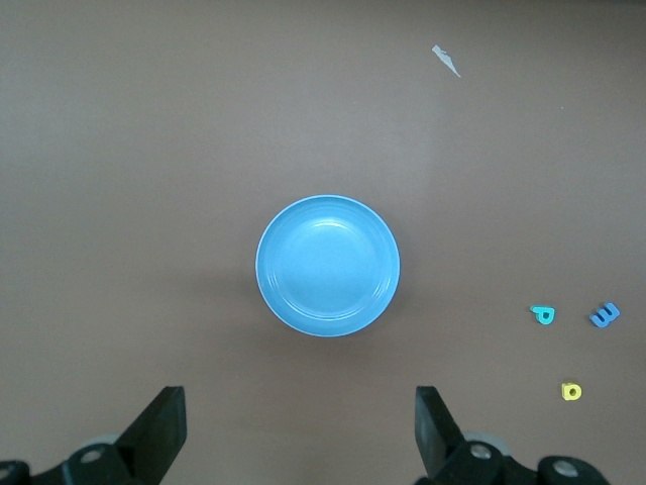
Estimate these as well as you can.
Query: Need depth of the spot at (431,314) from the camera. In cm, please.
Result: The depth is 56.6 cm.
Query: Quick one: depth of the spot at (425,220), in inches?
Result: Roughly 21.7 in.
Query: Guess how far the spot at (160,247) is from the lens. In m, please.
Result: 0.561 m or so.
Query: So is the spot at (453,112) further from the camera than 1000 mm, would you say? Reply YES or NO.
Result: NO
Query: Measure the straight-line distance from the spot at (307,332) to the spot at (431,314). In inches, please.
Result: Somewhere around 7.1 in.
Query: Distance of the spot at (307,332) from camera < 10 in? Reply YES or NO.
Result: NO
